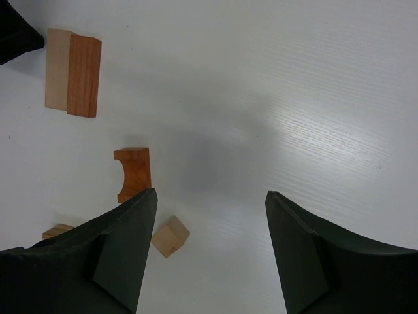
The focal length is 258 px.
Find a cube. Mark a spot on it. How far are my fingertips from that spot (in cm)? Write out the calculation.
Where the fingertips would meet: pixel (209, 197), depth ≈ 14.9 cm
Cube: pixel (171, 236), depth ≈ 28.6 cm
Forward = object depth - fingertip depth = 28.6 - 14.9 = 13.7 cm
Right of the fingertips ≈ -4.5 cm
Down from the fingertips ≈ 6.3 cm
Total distance = √(forward² + right² + down²) = √(13.7² + (-4.5)² + 6.3²) = 15.7 cm
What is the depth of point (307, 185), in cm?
28.0
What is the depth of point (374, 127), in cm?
26.0
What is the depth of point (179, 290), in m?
0.327
